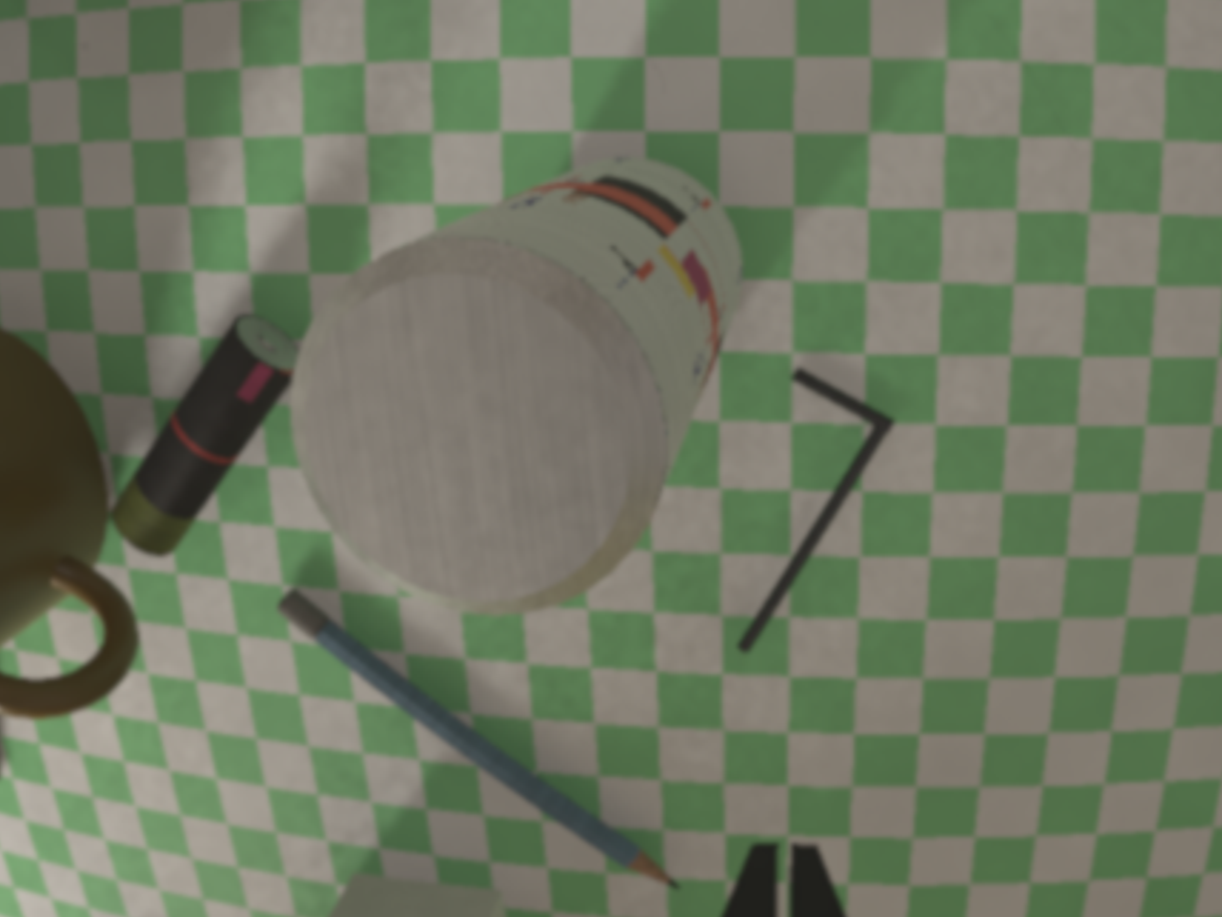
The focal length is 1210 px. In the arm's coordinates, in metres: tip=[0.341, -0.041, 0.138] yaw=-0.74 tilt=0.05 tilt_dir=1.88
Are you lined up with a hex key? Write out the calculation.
Hex key: at (832, 504)
Spot straight below the gripper: (820, 363)
Offset right in the image: about 0.004 m
Offset up in the image: about -0.034 m
Image right, in the arm's axes = (cos(yaw), sin(yaw)) = (cos(-0.74), sin(-0.74)) = (0.738, -0.674)
Image up, in the arm's axes = (-sin(yaw), cos(yaw)) = (0.674, 0.738)
Move = offset right * image right + offset up * image up = 0.004 * (0.738, -0.674) + (-0.034) * (0.674, 0.738) = (-0.020, -0.028) m
New position = tip + move = (0.341, -0.041) + (-0.020, -0.028) = (0.321, -0.069) m
Length of the move = sqrt((-0.020)^2 + (-0.028)^2) = 0.034 m
Lined up (within 0.02 m)? 0.034 >= 0.02, so no
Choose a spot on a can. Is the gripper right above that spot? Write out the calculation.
Can: at (518, 384)
Spot straight below the gripper: (820, 363)
Offset right in the image: about -0.036 m
Offset up in the image: about 0.031 m
Image right, in the arm's axes = (cos(yaw), sin(yaw)) = (cos(-0.74), sin(-0.74)) = (0.738, -0.674)
Image up, in the arm's axes = (-sin(yaw), cos(yaw)) = (0.674, 0.738)
Move = offset right * image right + offset up * image up = -0.036 * (0.738, -0.674) + 0.031 * (0.674, 0.738) = (-0.006, 0.047) m
New position = tip + move = (0.341, -0.041) + (-0.006, 0.047) = (0.335, 0.006) m
Length of the move = sqrt((-0.006)^2 + 0.047^2) = 0.047 m
Lined up (within 0.02 m)? 0.047 >= 0.02, so no
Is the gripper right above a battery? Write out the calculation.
Battery: at (206, 435)
Spot straight below the gripper: (820, 363)
Offset right in the image: about -0.150 m
Offset up in the image: about -0.017 m
Image right, in the arm's axes = (cos(yaw), sin(yaw)) = (cos(-0.74), sin(-0.74)) = (0.738, -0.674)
Image up, in the arm's axes = (-sin(yaw), cos(yaw)) = (0.674, 0.738)
Move = offset right * image right + offset up * image up = -0.150 * (0.738, -0.674) + (-0.017) * (0.674, 0.738) = (-0.122, 0.089) m
New position = tip + move = (0.341, -0.041) + (-0.122, 0.089) = (0.219, 0.048) m
Length of the move = sqrt((-0.122)^2 + 0.089^2) = 0.151 m
Lined up (within 0.02 m)? 0.151 >= 0.02, so no
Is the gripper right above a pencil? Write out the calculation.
Pencil: at (463, 738)
Spot straight below the gripper: (820, 363)
Offset right in the image: about -0.093 m
Offset up in the image: about -0.104 m
Image right, in the arm's axes = (cos(yaw), sin(yaw)) = (cos(-0.74), sin(-0.74)) = (0.738, -0.674)
Image up, in the arm's axes = (-sin(yaw), cos(yaw)) = (0.674, 0.738)
Move = offset right * image right + offset up * image up = -0.093 * (0.738, -0.674) + (-0.104) * (0.674, 0.738) = (-0.139, -0.014) m
New position = tip + move = (0.341, -0.041) + (-0.139, -0.014) = (0.202, -0.055) m
Length of the move = sqrt((-0.139)^2 + (-0.014)^2) = 0.140 m
Lined up (within 0.02 m)? 0.140 >= 0.02, so no
